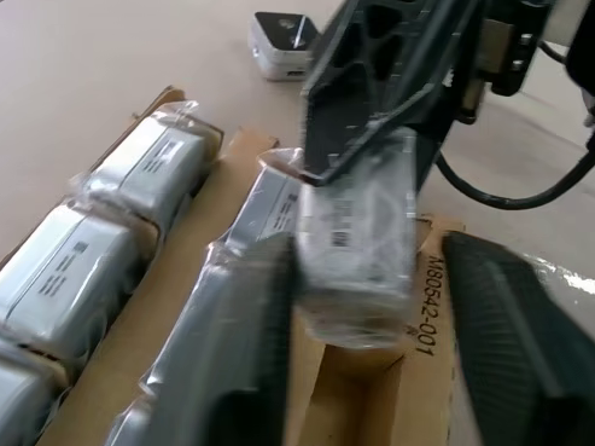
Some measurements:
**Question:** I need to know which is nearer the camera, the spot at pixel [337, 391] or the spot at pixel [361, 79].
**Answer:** spot at pixel [361, 79]

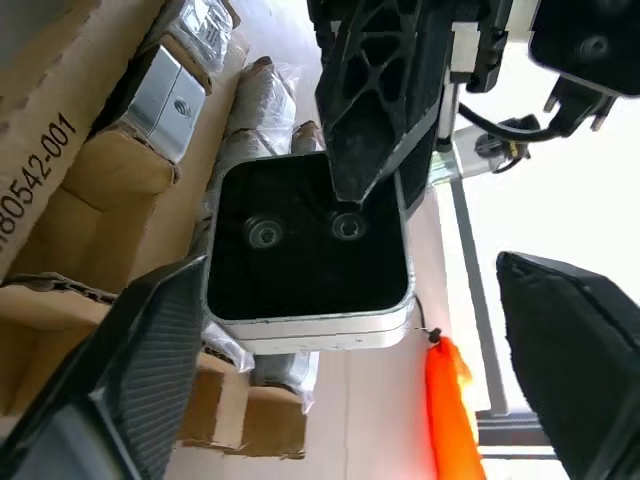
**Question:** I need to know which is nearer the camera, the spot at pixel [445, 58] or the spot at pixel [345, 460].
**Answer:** spot at pixel [445, 58]

